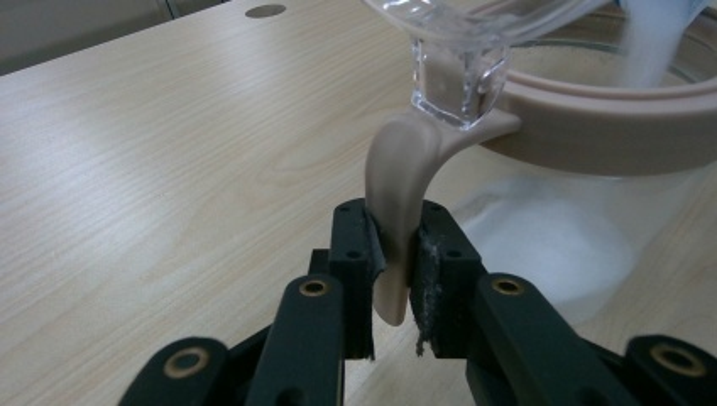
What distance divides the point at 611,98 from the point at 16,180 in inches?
12.15

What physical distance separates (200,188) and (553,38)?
0.184m

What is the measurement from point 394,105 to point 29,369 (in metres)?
0.234

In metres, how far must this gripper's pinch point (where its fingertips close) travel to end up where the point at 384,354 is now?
0.052

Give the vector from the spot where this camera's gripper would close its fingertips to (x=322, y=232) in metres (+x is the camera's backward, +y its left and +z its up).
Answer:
(-0.065, 0.027, -0.007)

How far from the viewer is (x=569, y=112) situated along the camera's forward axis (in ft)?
0.200

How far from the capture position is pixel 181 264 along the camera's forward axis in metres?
0.171

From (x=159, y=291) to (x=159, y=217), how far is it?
5.0 centimetres

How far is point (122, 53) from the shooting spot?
376mm

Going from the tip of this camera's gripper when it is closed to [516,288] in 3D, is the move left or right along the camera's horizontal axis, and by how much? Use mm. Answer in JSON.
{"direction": "right", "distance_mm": 20}

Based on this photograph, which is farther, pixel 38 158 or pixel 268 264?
pixel 38 158

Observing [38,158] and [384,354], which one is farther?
[38,158]

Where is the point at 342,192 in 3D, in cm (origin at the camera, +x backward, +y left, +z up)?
(-19.8, 0.9, 0.6)

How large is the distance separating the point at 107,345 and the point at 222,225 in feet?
0.226

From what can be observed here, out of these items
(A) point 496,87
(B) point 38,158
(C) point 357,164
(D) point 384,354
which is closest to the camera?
(A) point 496,87

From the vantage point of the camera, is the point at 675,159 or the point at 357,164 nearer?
the point at 675,159

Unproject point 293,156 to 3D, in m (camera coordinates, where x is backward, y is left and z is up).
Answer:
(-0.224, 0.040, 0.029)

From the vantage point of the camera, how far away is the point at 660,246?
158 mm

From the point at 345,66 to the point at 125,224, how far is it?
0.208 meters

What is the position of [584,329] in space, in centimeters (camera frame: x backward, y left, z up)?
(-12.9, -8.0, -4.4)

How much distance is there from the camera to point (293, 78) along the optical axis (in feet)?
0.996

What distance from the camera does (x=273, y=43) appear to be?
36.3 cm

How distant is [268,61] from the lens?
0.332 meters

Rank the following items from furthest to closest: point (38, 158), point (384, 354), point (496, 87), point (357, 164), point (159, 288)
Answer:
point (38, 158) > point (357, 164) > point (159, 288) > point (384, 354) > point (496, 87)

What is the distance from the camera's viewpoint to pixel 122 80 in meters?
0.328

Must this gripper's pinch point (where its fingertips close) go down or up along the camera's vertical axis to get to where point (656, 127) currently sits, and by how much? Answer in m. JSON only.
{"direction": "up", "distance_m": 0.020}

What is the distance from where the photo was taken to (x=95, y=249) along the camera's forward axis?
7.15 inches
